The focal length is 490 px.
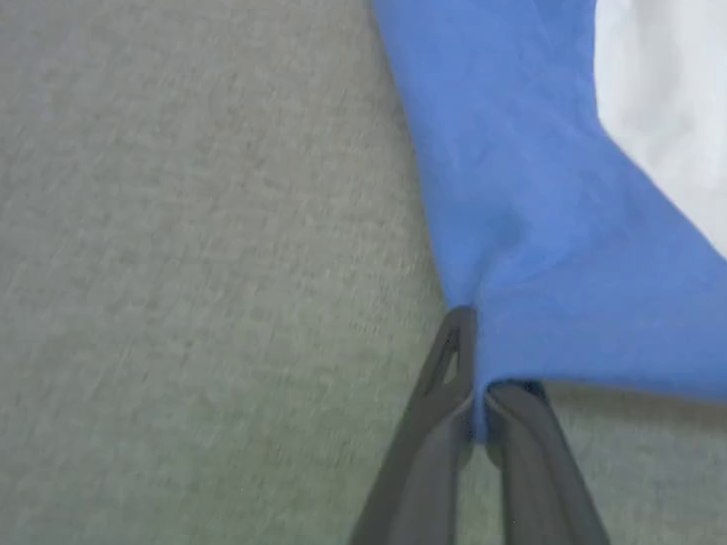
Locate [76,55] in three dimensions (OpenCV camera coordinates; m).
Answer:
(-0.099, -0.076, 0.191)

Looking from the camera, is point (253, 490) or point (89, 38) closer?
point (253, 490)

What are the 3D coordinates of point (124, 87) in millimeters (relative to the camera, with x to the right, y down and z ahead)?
(-79, -63, 182)

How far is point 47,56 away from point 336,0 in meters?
0.104

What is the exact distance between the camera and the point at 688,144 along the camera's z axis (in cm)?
16.5

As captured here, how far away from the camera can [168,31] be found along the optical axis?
0.194 metres

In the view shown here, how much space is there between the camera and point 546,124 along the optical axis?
0.535 ft

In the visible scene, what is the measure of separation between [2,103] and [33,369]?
96mm

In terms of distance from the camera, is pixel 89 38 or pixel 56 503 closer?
pixel 56 503

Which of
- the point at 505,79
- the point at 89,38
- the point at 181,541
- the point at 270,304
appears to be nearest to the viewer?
the point at 181,541

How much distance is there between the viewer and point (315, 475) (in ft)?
0.414

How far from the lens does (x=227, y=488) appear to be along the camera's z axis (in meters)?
0.127

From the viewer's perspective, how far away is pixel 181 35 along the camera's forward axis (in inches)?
7.59

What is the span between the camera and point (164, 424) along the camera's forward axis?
0.135 m

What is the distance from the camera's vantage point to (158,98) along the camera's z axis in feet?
0.587

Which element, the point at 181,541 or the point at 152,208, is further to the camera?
the point at 152,208

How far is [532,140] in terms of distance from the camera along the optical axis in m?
0.157

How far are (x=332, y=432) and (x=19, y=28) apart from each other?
0.188 m

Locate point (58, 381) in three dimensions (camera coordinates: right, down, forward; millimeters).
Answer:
(-79, 28, 141)

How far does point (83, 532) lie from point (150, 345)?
47 mm

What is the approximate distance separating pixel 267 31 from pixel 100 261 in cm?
10.2

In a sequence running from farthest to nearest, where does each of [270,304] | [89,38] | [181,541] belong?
[89,38]
[270,304]
[181,541]
